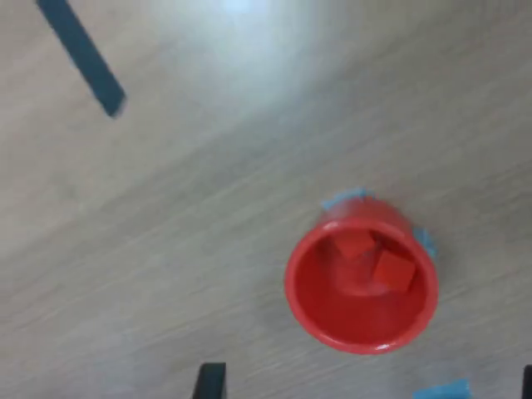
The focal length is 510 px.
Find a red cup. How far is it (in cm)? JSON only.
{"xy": [361, 280], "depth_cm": 39.7}
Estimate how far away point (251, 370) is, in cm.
45.3
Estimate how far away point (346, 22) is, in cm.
34.2
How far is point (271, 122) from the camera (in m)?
0.375
